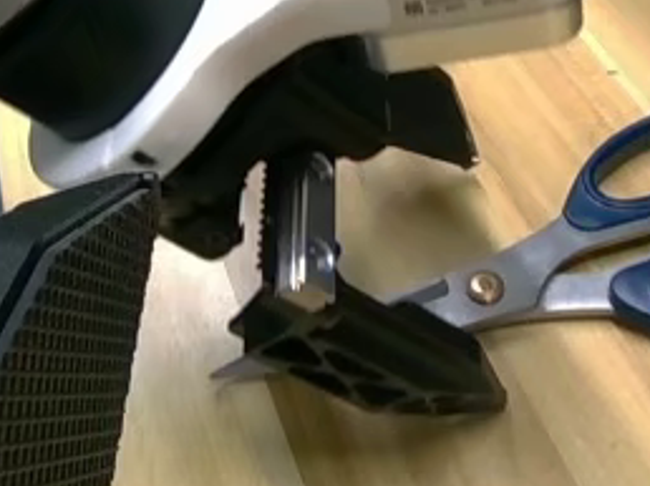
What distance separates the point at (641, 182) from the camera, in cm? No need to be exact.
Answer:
Approx. 28 cm.
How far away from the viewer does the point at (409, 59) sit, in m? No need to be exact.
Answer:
Approx. 0.17 m.
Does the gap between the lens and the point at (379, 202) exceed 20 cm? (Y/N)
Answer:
Y.
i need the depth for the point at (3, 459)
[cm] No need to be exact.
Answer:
Approx. 7 cm.
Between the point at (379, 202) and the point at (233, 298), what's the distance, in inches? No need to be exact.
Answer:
Approx. 2 in.
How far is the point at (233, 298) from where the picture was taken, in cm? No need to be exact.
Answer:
Approx. 27 cm.
